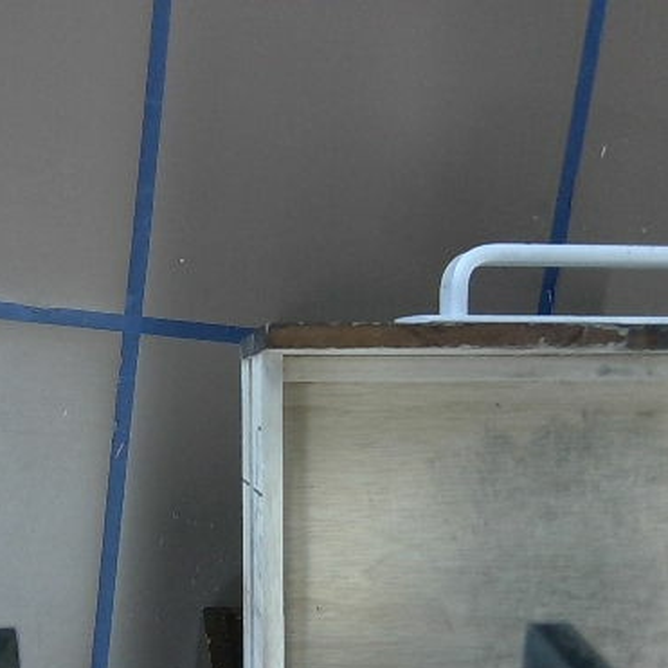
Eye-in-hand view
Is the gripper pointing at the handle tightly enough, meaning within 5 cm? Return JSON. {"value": false}
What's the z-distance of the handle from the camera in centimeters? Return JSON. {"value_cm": 34.2}
